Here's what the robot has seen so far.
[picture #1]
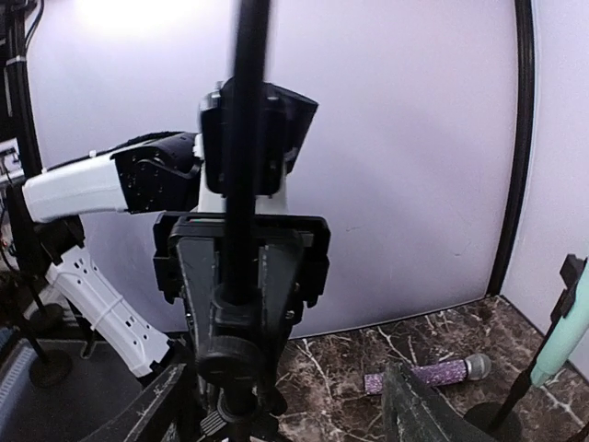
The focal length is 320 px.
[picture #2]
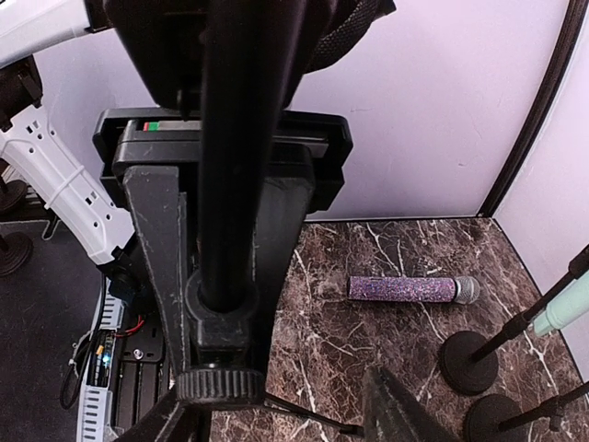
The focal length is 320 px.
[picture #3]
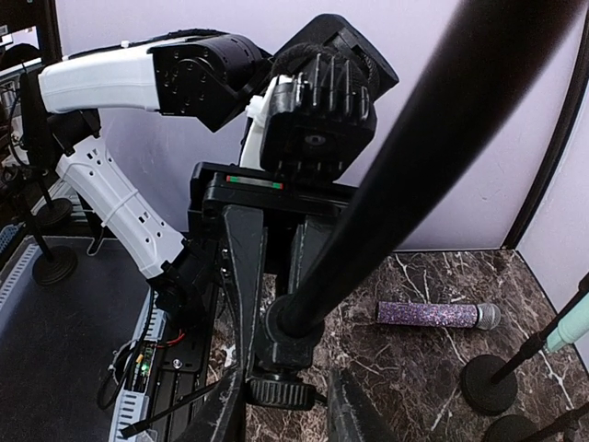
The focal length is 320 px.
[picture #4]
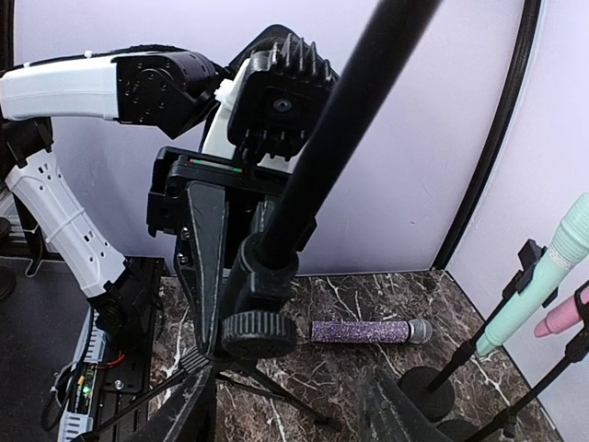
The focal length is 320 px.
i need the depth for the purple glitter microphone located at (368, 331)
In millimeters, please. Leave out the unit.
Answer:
522
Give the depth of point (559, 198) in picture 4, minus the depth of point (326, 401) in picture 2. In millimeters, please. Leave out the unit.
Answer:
100
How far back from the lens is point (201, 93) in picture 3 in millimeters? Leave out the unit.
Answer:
204
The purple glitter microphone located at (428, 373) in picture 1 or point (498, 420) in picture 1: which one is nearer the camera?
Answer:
point (498, 420) in picture 1
